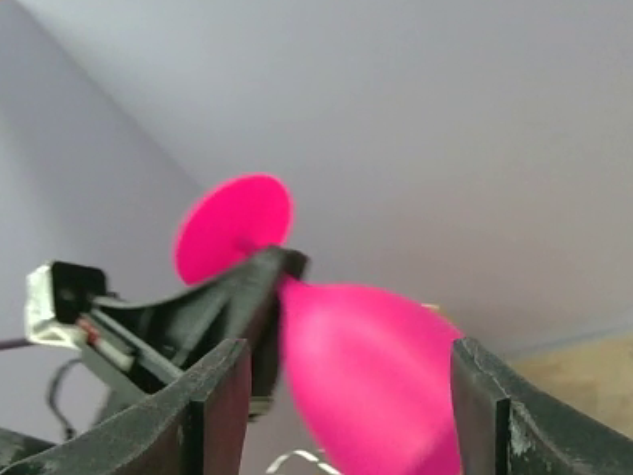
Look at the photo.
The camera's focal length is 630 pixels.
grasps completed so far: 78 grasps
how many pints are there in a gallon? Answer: there are 8 pints in a gallon.
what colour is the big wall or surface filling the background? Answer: light grey
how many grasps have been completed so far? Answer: 78 grasps have been completed so far.
Estimate the real-world distance between the point at 314,8 and the spot at pixel 369,395. Answer in cm. Roughly is fine. Answer in JSON. Answer: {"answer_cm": 63}
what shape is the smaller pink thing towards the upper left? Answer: it's a rounded, oval disc shape.
In this image, which is closer: the point at 499,411 or the point at 561,371? Answer in JSON. Answer: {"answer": "point at 499,411"}
Which is the more faraway one, the spot at pixel 369,395 or the point at 111,326? Answer in JSON. Answer: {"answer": "point at 111,326"}
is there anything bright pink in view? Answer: yes
What is the depth value of the point at 295,381 in cm? Roughly is fine. Answer in JSON. Answer: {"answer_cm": 28}
